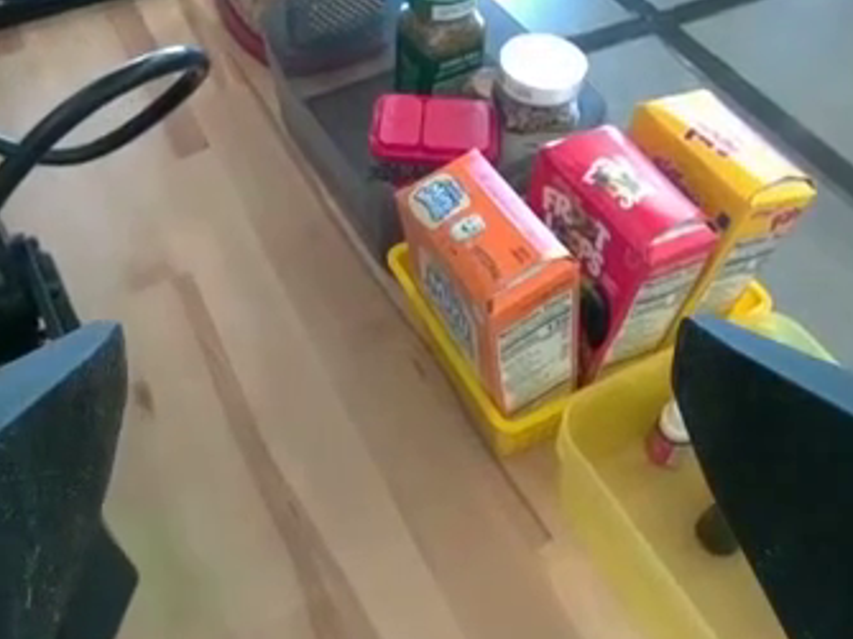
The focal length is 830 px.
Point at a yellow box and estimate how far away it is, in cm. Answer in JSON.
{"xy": [747, 187], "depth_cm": 33.8}
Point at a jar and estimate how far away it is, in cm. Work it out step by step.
Pixel: (440, 21)
Endpoints: (400, 27), (484, 32)
Size in pixels = sqrt((484 - 400)^2 + (32 - 27)^2) = 84 px
Real size: about 5.0 cm
Depth = focal length * real size / size in pixels = 830 * 5.0 / 84 = 49.4 cm
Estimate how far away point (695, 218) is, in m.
0.333
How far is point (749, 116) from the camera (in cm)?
182.7
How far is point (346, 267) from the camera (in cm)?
48.4
